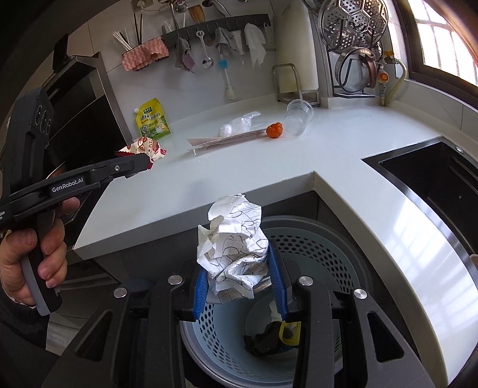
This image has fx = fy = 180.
If you had to point to where the yellow seasoning pouch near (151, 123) is, would you point right or left of centre? Answer: left
After a vertical flip of this frame, where would the yellow seasoning pouch appear: left or right? Answer: left
